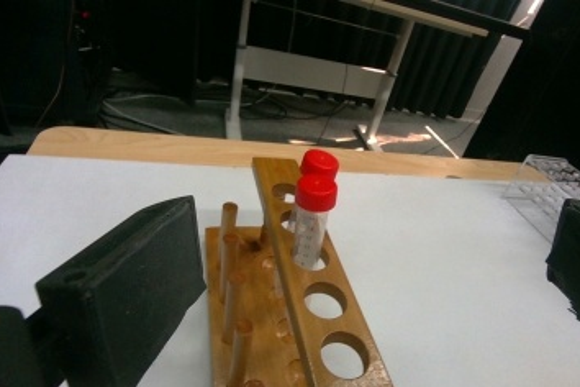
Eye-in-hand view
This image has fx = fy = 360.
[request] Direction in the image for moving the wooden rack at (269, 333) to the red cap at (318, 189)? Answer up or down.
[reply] up
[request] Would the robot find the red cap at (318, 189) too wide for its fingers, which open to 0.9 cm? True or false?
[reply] true
